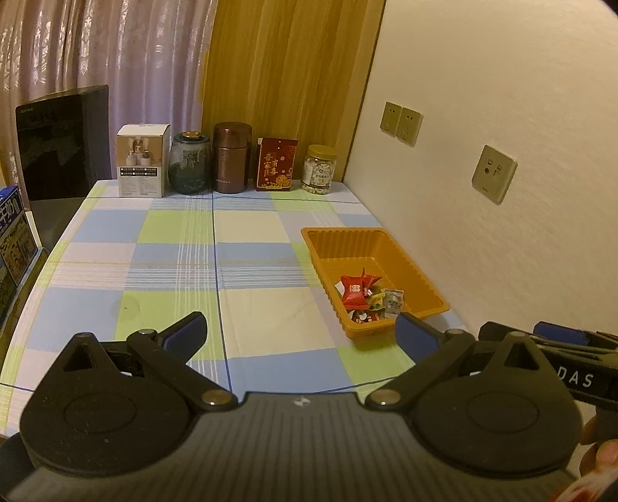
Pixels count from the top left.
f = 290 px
**Question:** How wide does the brown canister measure? Report lengths in m.
**Answer:** 0.103 meters

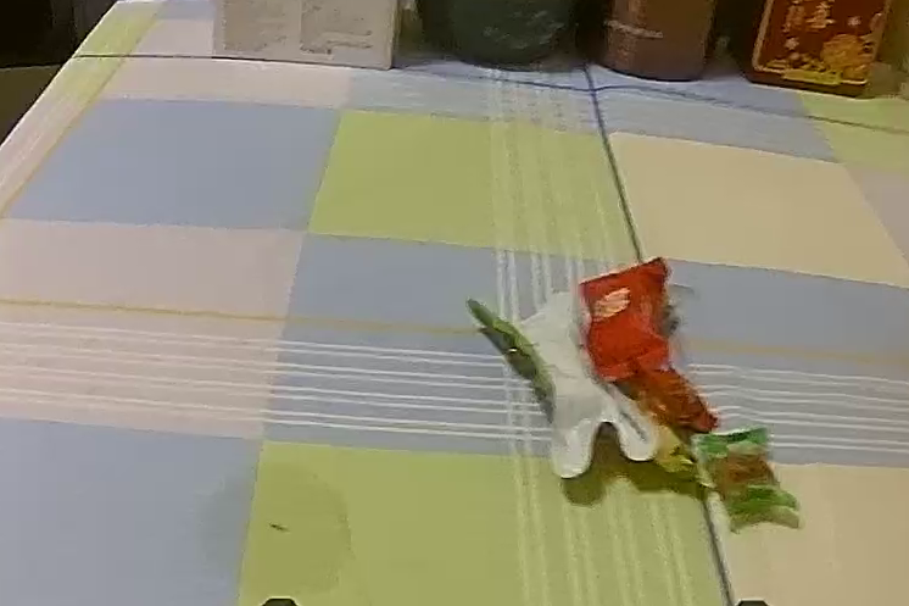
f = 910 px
**Question:** How wide does the red foil snack packet at pixel (628, 303) measure? Report lengths in m.
**Answer:** 0.038 meters

